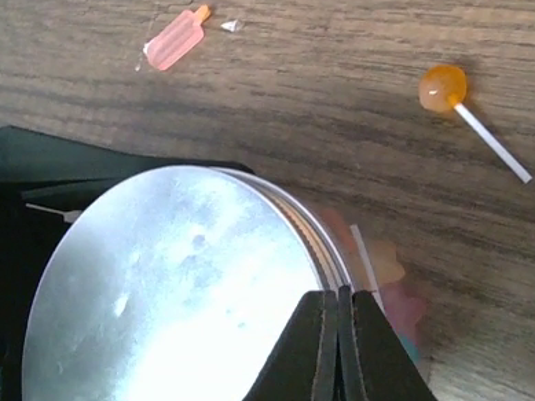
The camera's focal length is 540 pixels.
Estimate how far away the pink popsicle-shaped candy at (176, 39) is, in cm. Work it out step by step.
Real size: about 3.5 cm
Edges: (150, 62), (210, 10)
Size in pixels = sqrt((210 - 150)^2 + (62 - 10)^2) = 79 px
Depth = focal length * real size / size in pixels = 540 * 3.5 / 79 = 23.9 cm
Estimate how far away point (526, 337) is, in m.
0.14
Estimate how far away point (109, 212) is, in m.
0.14
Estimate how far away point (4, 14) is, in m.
0.30
